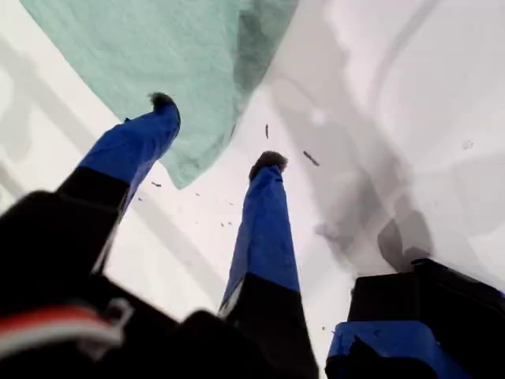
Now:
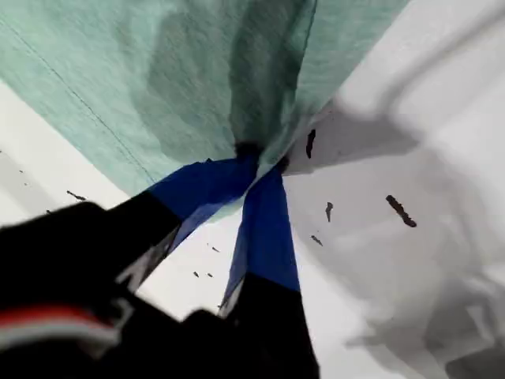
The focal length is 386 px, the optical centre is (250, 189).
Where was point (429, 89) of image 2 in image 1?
[326, 80]
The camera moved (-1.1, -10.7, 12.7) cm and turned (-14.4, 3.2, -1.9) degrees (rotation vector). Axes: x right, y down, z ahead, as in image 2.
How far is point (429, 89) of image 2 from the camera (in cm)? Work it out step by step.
In image 1: (326, 80)
Lens distortion: small
Corrected for the turn = (326, 80) rotated by (14.4, -3.2, 1.9) degrees = (317, -31)
Parallax in y = -31 - 89 = -120 px
Pixels from centre = -31 - 189 = -220 px
Depth = (focal length * move down - pixels from centre * move ahead) / parallax = (386 * (-10.7) - (-220) * 12.7) / (-120) = (-4130.2 - (-2794)) / (-120) = -1336.2 / (-120) = 11.1 cm
